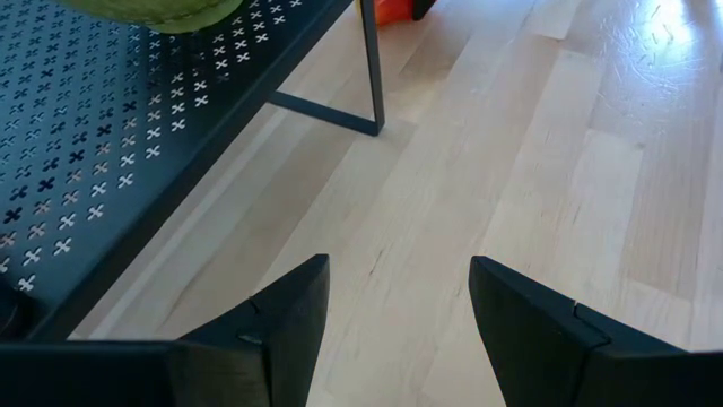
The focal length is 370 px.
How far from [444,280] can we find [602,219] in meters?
0.134

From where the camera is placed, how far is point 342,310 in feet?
0.873

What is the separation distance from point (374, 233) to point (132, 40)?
7.89 inches

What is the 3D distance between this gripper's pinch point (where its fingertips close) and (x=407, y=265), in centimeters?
17.3

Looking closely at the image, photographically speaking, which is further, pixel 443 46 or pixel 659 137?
pixel 443 46

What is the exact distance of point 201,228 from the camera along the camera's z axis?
0.312m

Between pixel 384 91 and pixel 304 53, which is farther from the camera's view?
pixel 384 91

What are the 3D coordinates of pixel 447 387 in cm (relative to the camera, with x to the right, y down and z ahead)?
(5.4, 11.6, 23.5)

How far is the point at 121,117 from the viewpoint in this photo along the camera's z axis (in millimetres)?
167

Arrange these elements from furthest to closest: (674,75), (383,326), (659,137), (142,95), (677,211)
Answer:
(674,75) → (659,137) → (677,211) → (383,326) → (142,95)

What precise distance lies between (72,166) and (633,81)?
444 millimetres

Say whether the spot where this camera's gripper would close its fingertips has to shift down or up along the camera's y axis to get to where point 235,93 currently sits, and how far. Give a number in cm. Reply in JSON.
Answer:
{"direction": "up", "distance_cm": 7.2}

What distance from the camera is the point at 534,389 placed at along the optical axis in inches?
2.85

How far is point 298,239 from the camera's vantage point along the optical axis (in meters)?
0.299

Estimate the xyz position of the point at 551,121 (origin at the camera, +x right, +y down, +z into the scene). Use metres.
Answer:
(0.173, -0.079, 0.335)

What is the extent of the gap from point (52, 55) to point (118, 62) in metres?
0.048

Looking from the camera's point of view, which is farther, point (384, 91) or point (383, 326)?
point (384, 91)

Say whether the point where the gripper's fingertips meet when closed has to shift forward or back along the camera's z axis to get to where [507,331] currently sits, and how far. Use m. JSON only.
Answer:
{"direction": "back", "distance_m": 0.027}

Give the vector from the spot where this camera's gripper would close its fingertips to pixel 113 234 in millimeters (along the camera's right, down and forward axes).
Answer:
(-103, -9, 25)

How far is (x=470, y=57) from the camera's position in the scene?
0.390 meters

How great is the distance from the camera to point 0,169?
0.157m

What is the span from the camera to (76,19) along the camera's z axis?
214 millimetres

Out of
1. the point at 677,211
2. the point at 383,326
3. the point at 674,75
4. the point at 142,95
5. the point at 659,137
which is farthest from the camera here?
the point at 674,75

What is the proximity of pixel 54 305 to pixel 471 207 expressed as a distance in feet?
0.861

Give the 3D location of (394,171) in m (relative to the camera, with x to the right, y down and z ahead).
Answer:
(0.027, -0.032, 0.324)

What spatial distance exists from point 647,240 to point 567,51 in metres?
0.217

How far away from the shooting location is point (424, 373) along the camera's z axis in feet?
0.787
